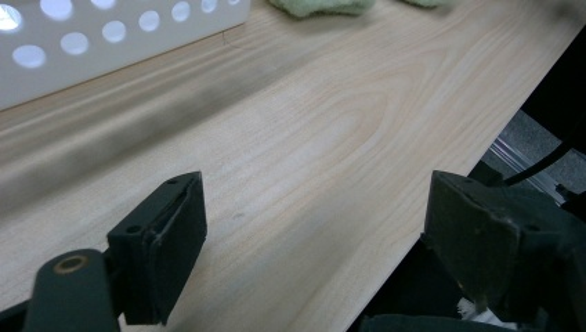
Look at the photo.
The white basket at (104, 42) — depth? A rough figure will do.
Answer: Approx. 12 cm.
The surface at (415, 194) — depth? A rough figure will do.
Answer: Approx. 15 cm.
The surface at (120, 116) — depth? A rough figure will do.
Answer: Approx. 13 cm.
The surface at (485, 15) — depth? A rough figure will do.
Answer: Approx. 24 cm.
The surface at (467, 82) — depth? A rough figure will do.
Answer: Approx. 20 cm.
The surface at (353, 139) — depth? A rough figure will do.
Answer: Approx. 15 cm.
